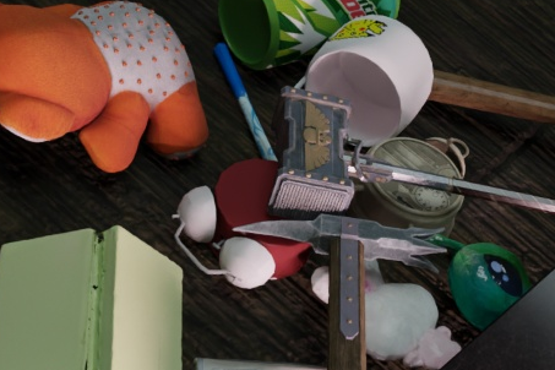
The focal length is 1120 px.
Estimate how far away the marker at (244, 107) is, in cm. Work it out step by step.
Edges: (217, 43), (269, 160)
Real size across the line of sight: about 10.4 cm
Size in pixels = sqrt((269 - 217)^2 + (160 - 43)^2) = 128 px
Depth = focal length * real size / size in pixels = 1120 * 10.4 / 128 = 91.0 cm
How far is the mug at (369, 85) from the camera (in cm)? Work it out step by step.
Edges: (347, 131), (430, 56)
Real size across the line of sight: about 9.2 cm
Size in pixels = sqrt((430 - 347)^2 + (131 - 56)^2) = 112 px
Depth = focal length * real size / size in pixels = 1120 * 9.2 / 112 = 92.0 cm
